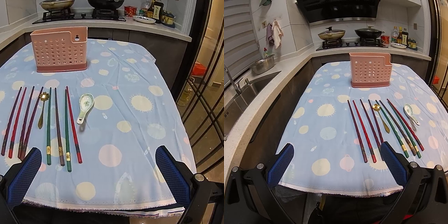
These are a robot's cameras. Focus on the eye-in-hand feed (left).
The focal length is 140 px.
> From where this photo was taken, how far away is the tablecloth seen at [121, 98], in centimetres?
38.7
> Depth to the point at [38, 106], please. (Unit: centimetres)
33.3
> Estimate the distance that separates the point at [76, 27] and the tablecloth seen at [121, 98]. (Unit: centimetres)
28.2
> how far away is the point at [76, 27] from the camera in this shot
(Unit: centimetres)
40.1
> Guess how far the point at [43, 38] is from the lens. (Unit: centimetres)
35.4
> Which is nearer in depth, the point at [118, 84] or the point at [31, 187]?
point at [31, 187]
